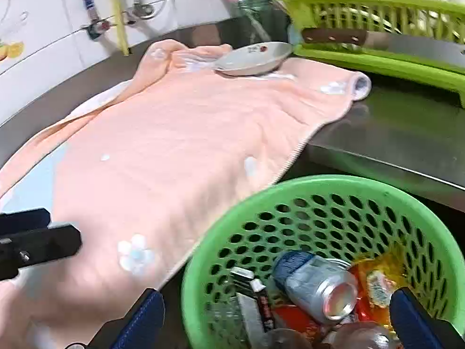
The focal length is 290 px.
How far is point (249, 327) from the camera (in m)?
0.327
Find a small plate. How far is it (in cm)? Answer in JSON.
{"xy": [253, 54], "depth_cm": 63.6}
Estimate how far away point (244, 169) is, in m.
0.357
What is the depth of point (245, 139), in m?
0.368
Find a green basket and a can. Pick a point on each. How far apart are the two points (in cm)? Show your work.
Green basket: at (331, 216), depth ≈ 36.9 cm
Can: at (316, 284), depth ≈ 30.4 cm
Difference across the image ≈ 7.8 cm
Depth difference = 36.9 - 30.4 = 6.5 cm
Straight-line distance = √(difference across the image² + depth difference²) = √(7.8² + 6.5²) = 10.2 cm
